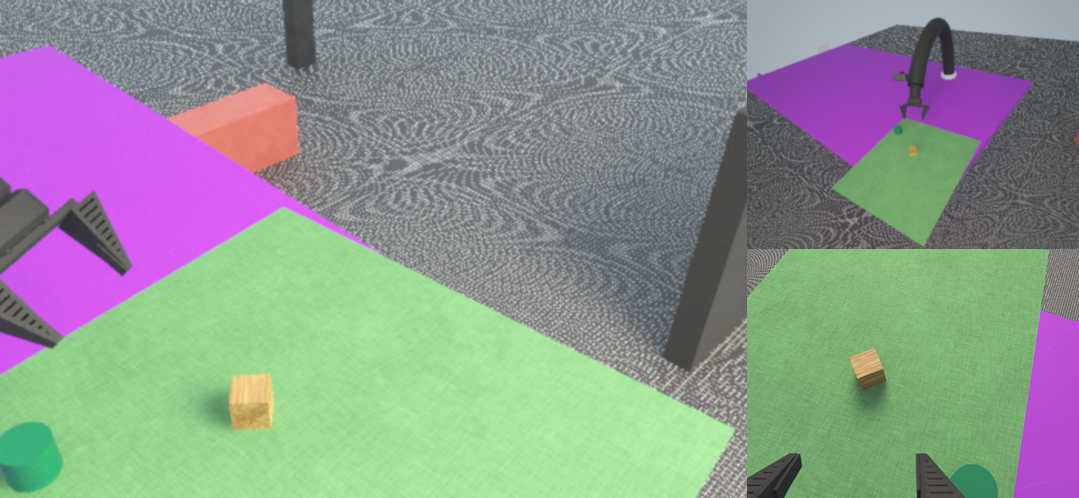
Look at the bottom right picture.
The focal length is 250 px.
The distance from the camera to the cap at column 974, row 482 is 0.189 m.
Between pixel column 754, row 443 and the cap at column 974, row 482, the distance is 0.201 m.
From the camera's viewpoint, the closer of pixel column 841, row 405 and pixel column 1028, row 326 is pixel column 841, row 405.
